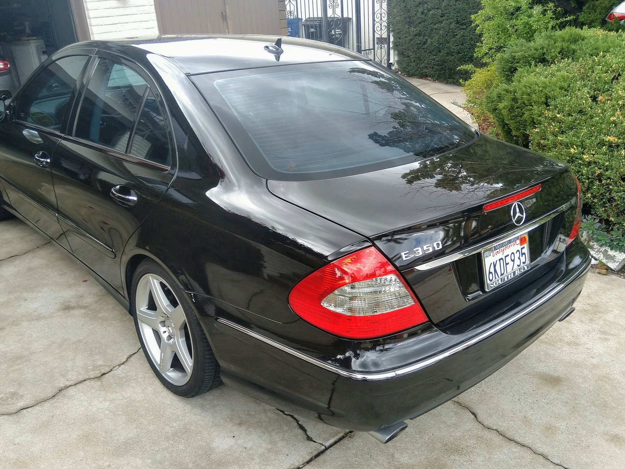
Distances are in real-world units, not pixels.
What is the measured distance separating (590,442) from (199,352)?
1.73m

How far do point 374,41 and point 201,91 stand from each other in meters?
10.3

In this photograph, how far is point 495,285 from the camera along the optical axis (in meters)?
2.17

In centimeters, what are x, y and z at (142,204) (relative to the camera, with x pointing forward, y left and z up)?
(254, 75, 13)

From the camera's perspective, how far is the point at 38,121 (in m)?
3.58

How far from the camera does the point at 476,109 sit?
6.79 meters

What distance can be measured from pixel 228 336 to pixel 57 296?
2.01 meters

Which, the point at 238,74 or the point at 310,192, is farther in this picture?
the point at 238,74

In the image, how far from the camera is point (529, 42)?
19.1 feet

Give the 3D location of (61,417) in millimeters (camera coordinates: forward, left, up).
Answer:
(2635, 1151, -839)

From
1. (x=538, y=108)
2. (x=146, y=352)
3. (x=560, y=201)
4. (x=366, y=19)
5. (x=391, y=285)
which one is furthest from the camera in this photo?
(x=366, y=19)

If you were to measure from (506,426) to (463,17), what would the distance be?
9.01m

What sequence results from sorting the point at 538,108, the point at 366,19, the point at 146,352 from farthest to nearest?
the point at 366,19 > the point at 538,108 > the point at 146,352

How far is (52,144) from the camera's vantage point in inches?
129

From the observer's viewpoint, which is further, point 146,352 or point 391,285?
point 146,352

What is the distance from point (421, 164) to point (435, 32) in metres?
9.03

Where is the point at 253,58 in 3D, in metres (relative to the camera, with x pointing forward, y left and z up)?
(2.81, 0.28, 0.85)

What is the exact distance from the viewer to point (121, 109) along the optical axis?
2829mm

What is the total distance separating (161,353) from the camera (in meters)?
2.78

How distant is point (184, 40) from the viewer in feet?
9.92

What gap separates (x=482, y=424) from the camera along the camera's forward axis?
2594 mm

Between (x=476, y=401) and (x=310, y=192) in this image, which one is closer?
(x=310, y=192)

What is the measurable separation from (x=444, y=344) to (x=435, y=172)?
0.71m
